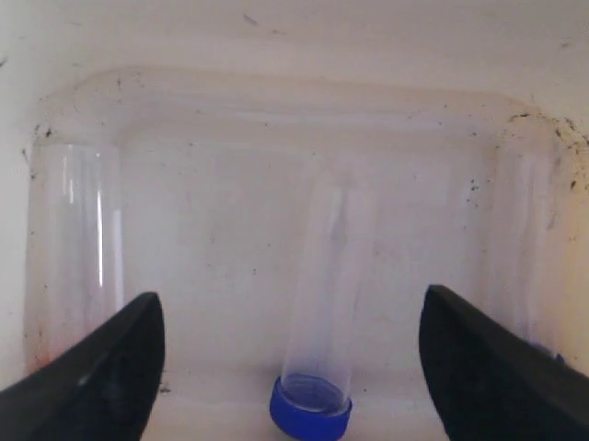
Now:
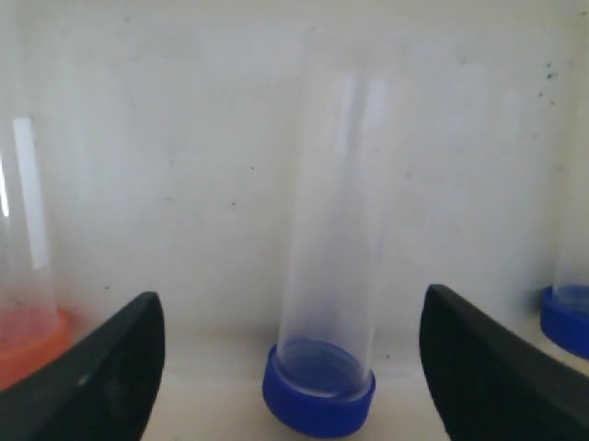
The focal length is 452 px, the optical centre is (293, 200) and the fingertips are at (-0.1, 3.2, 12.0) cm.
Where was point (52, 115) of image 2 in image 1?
[137, 207]
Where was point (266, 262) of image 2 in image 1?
[274, 314]
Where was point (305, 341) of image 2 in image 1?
[301, 375]
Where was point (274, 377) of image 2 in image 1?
[278, 397]
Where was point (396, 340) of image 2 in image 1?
[369, 379]
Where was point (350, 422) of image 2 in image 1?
[333, 431]
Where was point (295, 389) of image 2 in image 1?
[294, 405]
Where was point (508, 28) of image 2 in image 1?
[444, 156]
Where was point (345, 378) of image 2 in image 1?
[330, 401]
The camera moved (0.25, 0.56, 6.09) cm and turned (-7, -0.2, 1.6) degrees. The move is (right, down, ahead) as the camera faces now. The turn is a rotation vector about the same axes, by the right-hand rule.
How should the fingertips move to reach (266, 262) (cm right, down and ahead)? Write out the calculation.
Match in image 1: (274, 314)
Lens distortion: small, but the parallax is too slight for a reliable depth
Depth: about 14.9 cm
Right of the camera = (x - centre x) * depth / focal length = (266 - 293) * 14.9 / 452 = -0.9 cm
Down from the camera = (y - centre y) * depth / focal length = (262 - 200) * 14.9 / 452 = 2.0 cm
Offset = (right, down, depth) - fingertips = (-0.9, 2.0, 14.9) - (-0.1, 3.2, 12.0) = (-0.8, -1.2, 2.9) cm
Would the fingertips close on that exact spot? no
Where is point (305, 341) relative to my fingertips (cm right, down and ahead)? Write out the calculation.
Match in image 1: (301, 375)
Lens distortion: small
With the camera's turn undone = (301, 375) rotated by (7, 0.2, -1.6) degrees = (306, 314)
Disparity in y = 314 - 341 = -27 px
Pixels from centre = 314 - 200 = 114 px
Depth = (focal length * move down - pixels from centre * move ahead) / disparity = (452 * 0.56 - 114 * 6.09) / (-27) = (253.12 - 694.26) / (-27) = -441.14 / (-27) = 16.3 cm
Right of the camera = (x - centre x) * depth / focal length = (305 - 293) * 16.3 / 452 = 0.4 cm
Down from the camera = (y - centre y) * depth / focal length = (341 - 200) * 16.3 / 452 = 5.1 cm
Offset = (right, down, depth) - fingertips = (0.4, 5.1, 16.3) - (-0.1, 3.2, 12.0) = (0.5, 1.9, 4.3) cm
Would the fingertips close on that exact spot? no
